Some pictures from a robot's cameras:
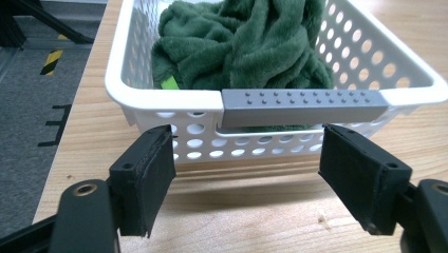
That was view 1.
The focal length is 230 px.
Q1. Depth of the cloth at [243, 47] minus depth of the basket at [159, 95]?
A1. by 5 centimeters

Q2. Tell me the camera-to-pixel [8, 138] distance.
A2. Roughly 79 centimeters from the viewpoint.

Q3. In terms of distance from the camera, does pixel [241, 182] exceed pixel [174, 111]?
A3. Yep.

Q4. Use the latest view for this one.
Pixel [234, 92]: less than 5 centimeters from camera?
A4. Nope.

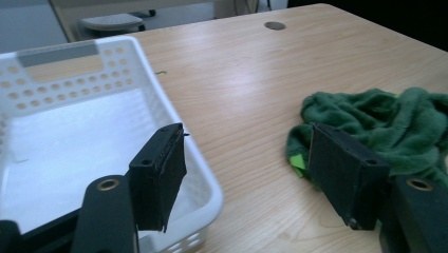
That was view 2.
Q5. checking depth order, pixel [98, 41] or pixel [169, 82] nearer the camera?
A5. Pretty sure it's pixel [98, 41].

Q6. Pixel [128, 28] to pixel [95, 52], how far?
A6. Straight line: 158 centimeters.

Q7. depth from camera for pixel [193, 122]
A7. Roughly 29 centimeters from the viewpoint.

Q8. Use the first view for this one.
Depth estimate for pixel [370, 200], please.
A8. Roughly 7 centimeters.

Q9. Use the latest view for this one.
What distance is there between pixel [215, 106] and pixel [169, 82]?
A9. About 9 centimeters, straight-line.

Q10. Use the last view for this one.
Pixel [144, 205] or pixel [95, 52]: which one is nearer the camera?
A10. I'd say pixel [144, 205].

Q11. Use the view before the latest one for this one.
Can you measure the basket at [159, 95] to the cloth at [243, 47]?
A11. About 7 centimeters, straight-line.

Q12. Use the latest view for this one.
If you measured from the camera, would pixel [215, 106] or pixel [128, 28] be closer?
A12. That's pixel [215, 106].

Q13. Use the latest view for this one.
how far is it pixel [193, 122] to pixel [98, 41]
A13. They're about 15 centimeters apart.

